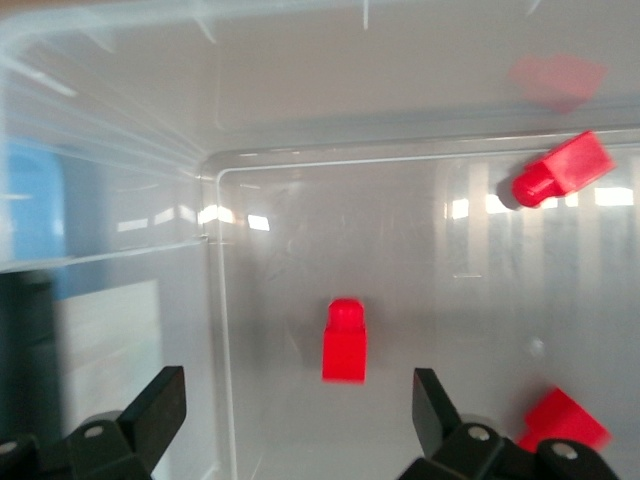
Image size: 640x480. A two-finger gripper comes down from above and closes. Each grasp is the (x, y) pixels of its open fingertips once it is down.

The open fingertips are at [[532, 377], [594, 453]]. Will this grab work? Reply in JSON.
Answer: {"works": true}

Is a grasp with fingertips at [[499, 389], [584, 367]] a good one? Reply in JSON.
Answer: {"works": false, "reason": "misses"}

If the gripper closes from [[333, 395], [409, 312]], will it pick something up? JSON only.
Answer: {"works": false, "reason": "slips"}

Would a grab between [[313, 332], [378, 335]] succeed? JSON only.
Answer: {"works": true}

